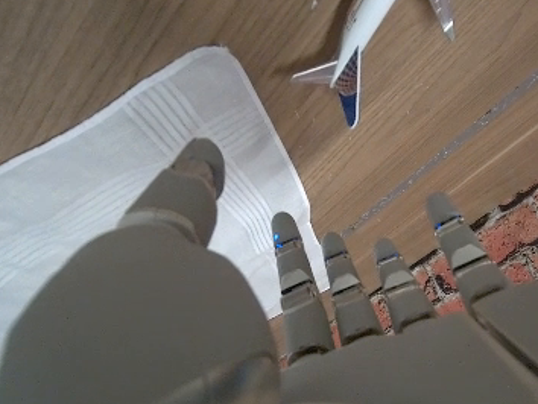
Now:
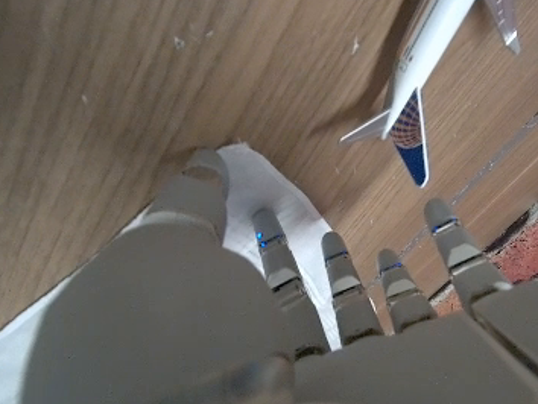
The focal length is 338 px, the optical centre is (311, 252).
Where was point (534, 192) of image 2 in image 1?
[493, 195]
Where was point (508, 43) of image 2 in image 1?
[445, 30]
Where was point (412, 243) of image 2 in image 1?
[370, 213]
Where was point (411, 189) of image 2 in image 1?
[366, 154]
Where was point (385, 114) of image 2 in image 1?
[332, 65]
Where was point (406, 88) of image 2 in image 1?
[350, 46]
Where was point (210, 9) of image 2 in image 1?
out of view
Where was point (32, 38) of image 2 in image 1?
out of view
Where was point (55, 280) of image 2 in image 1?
[43, 146]
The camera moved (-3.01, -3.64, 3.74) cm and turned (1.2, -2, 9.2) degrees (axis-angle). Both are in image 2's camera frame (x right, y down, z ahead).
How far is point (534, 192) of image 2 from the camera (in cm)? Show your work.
In image 1: (493, 195)
Lens distortion: small
With the camera's turn undone = (493, 195) rotated by (-1.2, 2, -9.2) degrees = (496, 172)
Parallax in x = 496 - 534 = -38 px
Pixels from centre = 496 - 311 = 185 px
Depth = (focal length × move right - pixels from centre × move ahead) / parallax = (338 × (-3.01) - 185 × 3.74) / (-38) = (-1017.38 - 691.9) / (-38) = -1709.28 / (-38) = 45.0 cm
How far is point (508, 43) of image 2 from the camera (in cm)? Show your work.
In image 1: (445, 30)
Lens distortion: small, but non-square pixels can throw off triangulation
Estimated depth ≈ 17.1 cm
